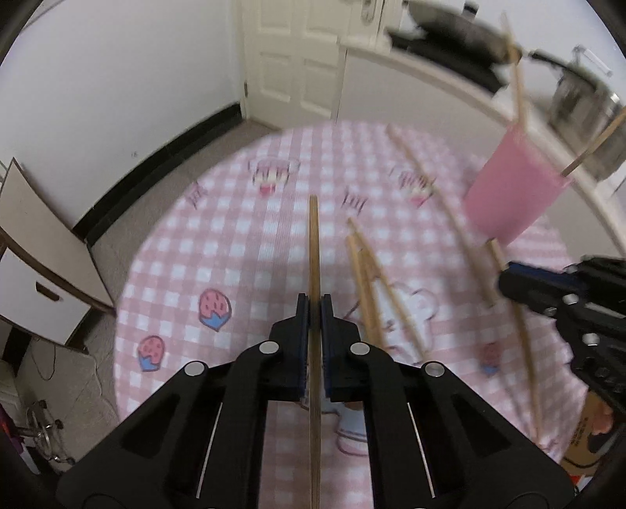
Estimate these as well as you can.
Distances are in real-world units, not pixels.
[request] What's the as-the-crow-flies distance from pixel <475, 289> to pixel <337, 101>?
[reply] Approx. 50.7 cm
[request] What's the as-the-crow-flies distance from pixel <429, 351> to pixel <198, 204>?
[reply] Approx. 23.7 cm
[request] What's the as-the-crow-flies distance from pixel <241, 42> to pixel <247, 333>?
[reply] Approx. 154.5 cm
